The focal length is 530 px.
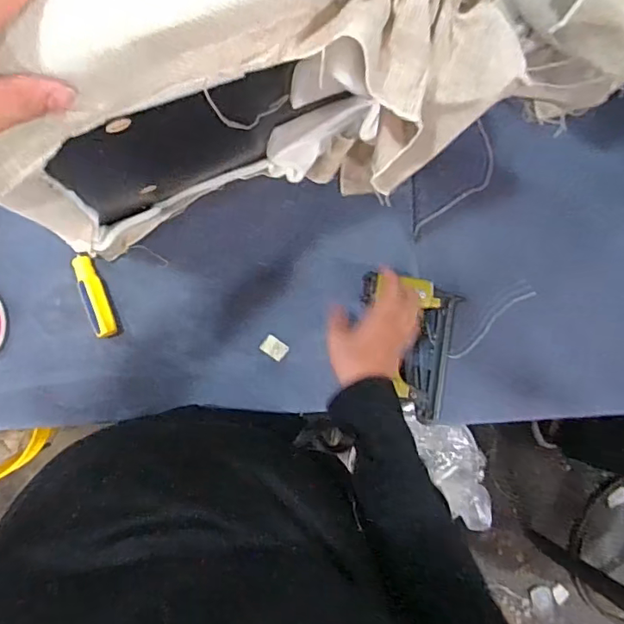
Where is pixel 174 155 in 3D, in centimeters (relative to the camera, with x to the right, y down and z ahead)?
(-17.5, -19.6, 67.1)

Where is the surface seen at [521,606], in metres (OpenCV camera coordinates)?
(0.593, 0.839, 1.493)

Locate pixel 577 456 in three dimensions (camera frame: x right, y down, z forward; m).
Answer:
(0.727, 0.403, 1.492)

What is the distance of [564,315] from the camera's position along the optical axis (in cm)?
89.2

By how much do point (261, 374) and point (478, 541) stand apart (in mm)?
1170

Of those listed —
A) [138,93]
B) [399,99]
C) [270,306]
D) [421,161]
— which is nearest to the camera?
[138,93]

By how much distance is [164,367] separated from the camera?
72.8 cm

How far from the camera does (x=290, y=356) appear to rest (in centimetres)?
74.9

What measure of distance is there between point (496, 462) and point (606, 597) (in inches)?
16.38

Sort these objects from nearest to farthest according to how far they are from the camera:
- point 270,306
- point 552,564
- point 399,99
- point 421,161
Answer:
point 399,99 → point 421,161 → point 270,306 → point 552,564

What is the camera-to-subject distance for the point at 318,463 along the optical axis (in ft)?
1.70

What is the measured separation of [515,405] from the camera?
2.805 ft

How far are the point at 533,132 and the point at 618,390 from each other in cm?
41.6

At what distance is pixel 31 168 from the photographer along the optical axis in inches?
12.05

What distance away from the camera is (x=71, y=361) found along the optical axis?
2.331 feet

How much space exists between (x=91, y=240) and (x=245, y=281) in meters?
0.21

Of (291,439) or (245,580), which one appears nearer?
(245,580)

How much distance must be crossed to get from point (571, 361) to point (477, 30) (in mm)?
627

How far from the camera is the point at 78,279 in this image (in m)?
0.70

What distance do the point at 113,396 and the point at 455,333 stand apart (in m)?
0.49

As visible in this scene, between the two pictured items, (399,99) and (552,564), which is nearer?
(399,99)

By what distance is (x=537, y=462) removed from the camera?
1514 millimetres

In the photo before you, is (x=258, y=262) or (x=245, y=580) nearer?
(x=245, y=580)
